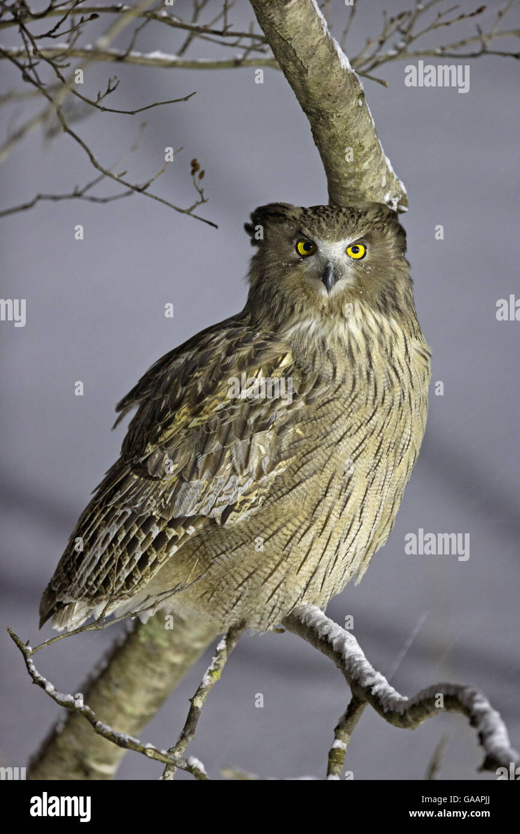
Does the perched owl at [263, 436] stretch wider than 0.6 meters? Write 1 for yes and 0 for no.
0
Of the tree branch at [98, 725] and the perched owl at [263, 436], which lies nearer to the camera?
tree branch
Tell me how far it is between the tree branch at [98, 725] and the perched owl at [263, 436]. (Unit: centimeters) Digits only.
42.0
